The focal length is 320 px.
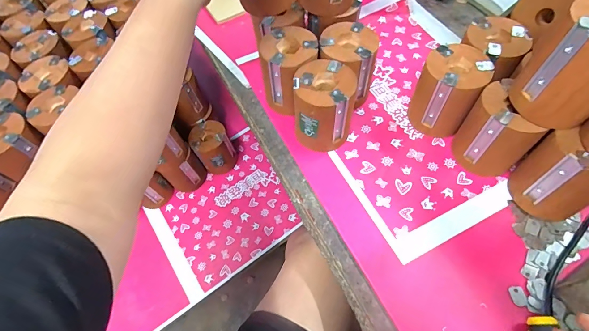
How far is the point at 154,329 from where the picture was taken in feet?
1.904

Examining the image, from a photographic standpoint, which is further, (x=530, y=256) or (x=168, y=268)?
(x=168, y=268)

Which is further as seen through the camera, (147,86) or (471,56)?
(471,56)

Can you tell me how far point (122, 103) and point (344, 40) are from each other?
312 millimetres

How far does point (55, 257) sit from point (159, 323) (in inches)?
19.11

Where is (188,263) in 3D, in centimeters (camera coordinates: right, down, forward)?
(-20.9, 19.4, 63.3)

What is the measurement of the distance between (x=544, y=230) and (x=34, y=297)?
0.481 m

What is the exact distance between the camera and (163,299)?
23.88 inches

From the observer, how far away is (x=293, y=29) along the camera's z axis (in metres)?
0.436

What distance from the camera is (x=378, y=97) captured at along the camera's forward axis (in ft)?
1.660

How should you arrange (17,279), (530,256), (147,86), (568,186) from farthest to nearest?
(530,256) > (568,186) > (147,86) > (17,279)

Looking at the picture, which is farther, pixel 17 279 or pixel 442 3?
pixel 442 3

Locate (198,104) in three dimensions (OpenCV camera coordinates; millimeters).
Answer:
(-200, -126, 664)

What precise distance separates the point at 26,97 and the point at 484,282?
2.212 feet

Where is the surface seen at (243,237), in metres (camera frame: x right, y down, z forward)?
(-0.103, 0.145, 0.647)

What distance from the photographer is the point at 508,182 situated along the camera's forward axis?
41.5 cm

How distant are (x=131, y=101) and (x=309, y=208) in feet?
0.821

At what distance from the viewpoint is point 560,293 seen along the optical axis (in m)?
0.338

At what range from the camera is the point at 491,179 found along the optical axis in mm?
422

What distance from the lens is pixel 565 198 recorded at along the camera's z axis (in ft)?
1.156

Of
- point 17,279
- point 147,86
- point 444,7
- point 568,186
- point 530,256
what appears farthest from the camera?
point 444,7

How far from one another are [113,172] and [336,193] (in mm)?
269

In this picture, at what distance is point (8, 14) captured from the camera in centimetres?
60.7
